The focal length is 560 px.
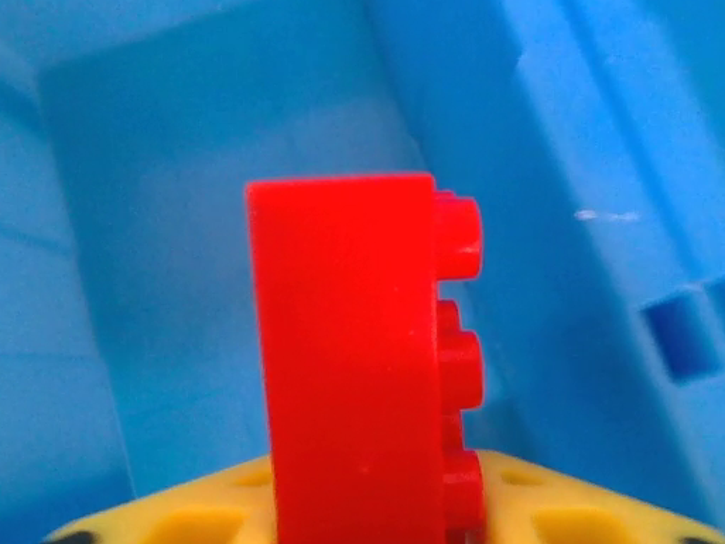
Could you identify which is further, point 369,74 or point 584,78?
point 369,74

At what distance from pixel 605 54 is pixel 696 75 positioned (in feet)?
0.47

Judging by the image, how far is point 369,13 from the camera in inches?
7.85

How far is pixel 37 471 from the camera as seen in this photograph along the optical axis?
5.72 inches

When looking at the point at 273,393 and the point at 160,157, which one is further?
the point at 160,157

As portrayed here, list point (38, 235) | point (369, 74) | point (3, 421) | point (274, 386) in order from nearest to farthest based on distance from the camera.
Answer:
point (274, 386) → point (3, 421) → point (38, 235) → point (369, 74)

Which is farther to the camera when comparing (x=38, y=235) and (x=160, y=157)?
(x=160, y=157)

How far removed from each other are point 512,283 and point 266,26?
0.14 m

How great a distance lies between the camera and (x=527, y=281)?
4.52 inches

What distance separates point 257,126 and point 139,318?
79mm

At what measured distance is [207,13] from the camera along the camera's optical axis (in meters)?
0.21

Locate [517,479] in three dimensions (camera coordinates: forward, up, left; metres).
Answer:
(0.079, -0.030, -0.022)

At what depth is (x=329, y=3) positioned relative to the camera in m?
0.21

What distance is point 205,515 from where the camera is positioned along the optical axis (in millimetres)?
71

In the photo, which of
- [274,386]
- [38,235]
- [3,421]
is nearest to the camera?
[274,386]

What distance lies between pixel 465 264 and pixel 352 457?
0.03 metres

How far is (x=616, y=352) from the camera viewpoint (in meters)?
0.08

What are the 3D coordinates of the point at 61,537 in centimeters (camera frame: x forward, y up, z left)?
(6.5, -3.1, 3.5)

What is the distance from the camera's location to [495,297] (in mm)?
149

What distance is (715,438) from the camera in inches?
2.78

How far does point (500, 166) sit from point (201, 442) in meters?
0.13

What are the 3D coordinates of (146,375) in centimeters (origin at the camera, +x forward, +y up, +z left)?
(18.8, -3.5, 7.2)

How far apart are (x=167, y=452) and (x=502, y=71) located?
0.514 ft
